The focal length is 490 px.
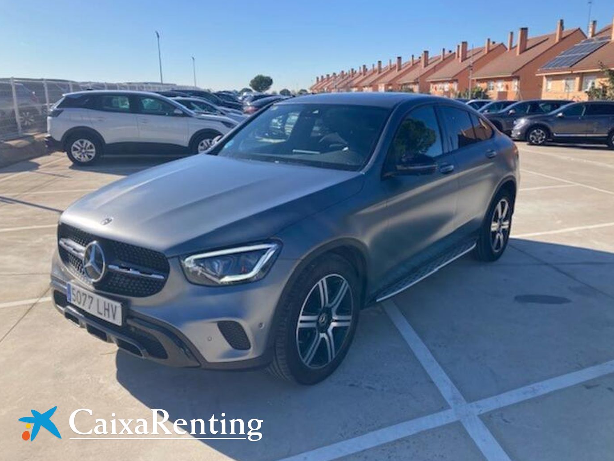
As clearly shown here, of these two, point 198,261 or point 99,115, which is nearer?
point 198,261

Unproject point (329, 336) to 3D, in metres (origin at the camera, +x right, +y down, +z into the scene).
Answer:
(0.14, 0.67, 3.13)

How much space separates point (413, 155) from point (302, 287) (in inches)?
60.0

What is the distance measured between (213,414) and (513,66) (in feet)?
175

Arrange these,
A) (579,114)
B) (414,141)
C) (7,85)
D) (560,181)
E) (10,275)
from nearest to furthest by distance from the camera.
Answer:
(414,141) < (10,275) < (560,181) < (7,85) < (579,114)

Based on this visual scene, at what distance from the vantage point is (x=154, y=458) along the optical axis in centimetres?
254

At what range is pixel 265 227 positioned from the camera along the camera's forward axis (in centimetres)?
266

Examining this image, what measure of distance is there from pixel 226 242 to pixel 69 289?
1.12m

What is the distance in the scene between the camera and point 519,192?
9380mm

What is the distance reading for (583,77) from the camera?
36868 millimetres

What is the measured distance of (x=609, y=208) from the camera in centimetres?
804

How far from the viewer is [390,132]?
144 inches

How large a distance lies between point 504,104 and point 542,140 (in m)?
4.67

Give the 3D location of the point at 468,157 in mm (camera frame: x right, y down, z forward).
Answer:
(1505, -685, 4600)

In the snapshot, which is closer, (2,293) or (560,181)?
(2,293)

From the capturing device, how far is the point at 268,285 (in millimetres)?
2580

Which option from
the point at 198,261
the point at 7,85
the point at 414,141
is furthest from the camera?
the point at 7,85

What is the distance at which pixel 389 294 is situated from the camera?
142 inches

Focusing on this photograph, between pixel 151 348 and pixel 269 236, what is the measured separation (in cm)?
85

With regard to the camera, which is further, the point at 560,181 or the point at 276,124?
the point at 560,181

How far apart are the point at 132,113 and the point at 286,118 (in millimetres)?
8601

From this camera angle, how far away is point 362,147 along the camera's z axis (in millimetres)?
3605

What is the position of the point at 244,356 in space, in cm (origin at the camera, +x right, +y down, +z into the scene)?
(-33, 66, 261)
